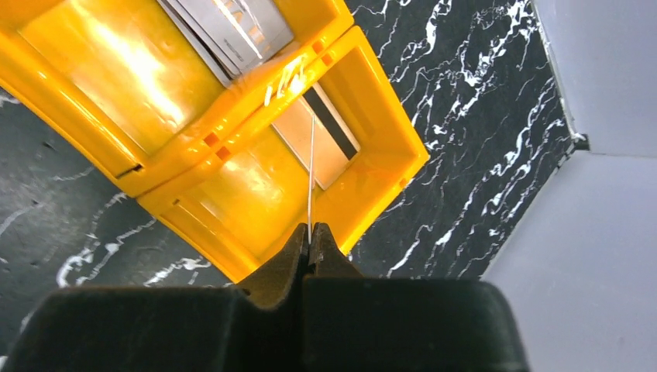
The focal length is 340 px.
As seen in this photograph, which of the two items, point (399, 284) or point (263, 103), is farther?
point (263, 103)

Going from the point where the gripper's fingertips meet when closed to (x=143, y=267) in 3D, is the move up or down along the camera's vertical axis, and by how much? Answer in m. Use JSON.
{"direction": "down", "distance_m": 0.041}

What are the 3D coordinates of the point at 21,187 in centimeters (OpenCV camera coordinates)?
(-19.3, -0.1, 20.8)

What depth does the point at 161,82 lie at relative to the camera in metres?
0.235

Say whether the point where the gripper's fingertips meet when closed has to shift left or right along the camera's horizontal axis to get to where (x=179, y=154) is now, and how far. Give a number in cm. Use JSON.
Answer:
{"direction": "left", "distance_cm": 7.5}

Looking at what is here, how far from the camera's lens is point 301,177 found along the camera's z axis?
304 mm

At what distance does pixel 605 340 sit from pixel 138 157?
50.7 centimetres

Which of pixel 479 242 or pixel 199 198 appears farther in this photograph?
pixel 479 242

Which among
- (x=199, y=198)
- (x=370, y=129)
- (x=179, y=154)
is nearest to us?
(x=179, y=154)

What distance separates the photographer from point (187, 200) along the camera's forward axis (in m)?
0.227

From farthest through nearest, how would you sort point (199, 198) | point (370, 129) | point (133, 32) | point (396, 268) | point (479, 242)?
point (479, 242) → point (396, 268) → point (370, 129) → point (199, 198) → point (133, 32)

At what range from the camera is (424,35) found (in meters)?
0.351

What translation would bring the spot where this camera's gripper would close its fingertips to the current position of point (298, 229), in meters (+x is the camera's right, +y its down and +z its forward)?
(-0.004, -0.002, -0.019)

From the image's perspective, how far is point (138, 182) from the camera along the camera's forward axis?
200 mm

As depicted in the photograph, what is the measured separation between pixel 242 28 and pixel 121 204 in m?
0.153

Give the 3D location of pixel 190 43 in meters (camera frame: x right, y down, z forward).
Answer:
(-0.099, -0.104, 0.237)

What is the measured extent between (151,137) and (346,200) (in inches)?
6.11

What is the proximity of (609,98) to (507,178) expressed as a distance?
20.5 centimetres

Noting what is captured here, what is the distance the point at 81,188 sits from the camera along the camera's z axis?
224mm

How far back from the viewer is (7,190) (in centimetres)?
20.5

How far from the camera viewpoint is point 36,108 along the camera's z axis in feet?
0.587

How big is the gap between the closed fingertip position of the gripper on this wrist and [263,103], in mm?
91

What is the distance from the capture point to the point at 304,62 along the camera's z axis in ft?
0.681

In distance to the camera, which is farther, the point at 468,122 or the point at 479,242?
the point at 479,242

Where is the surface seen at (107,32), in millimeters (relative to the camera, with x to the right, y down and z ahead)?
(-143, -101, 214)

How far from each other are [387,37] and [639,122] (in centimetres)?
42.9

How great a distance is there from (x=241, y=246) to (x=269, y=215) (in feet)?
0.167
